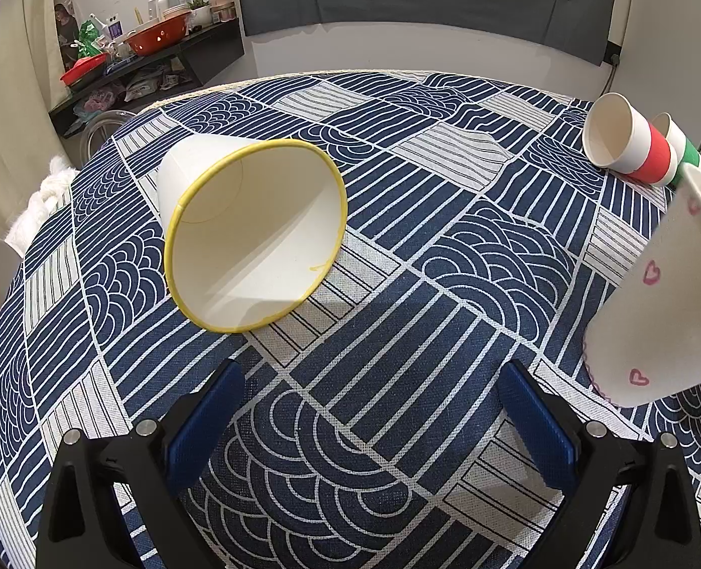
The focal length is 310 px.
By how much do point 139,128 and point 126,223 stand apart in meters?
0.21

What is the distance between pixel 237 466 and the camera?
9.6 centimetres

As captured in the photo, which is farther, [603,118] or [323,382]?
[603,118]

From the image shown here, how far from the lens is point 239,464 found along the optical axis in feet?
0.32

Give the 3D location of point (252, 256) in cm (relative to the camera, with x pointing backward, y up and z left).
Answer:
(-12.9, 1.2, 4.2)

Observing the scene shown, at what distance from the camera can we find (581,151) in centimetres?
21.2

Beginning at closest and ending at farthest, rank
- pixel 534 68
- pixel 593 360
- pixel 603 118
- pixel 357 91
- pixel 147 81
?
pixel 593 360, pixel 603 118, pixel 357 91, pixel 147 81, pixel 534 68

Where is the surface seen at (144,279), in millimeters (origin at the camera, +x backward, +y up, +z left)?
(-149, 2, 118)

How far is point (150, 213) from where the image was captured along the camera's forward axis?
0.18 m

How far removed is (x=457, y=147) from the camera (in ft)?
0.67

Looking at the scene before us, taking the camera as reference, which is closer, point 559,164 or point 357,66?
point 559,164

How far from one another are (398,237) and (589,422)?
121 millimetres

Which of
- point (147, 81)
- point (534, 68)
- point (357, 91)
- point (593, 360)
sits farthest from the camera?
point (534, 68)

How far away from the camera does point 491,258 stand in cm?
14.4

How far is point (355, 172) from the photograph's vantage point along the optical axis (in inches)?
7.44

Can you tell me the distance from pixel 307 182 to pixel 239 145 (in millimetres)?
34

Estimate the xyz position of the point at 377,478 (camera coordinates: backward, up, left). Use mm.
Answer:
(-93, -68, -8)

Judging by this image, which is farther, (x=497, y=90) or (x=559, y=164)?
(x=497, y=90)

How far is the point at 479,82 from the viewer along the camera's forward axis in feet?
0.95

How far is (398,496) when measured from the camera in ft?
0.29

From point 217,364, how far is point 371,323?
0.224ft

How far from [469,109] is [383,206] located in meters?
0.17
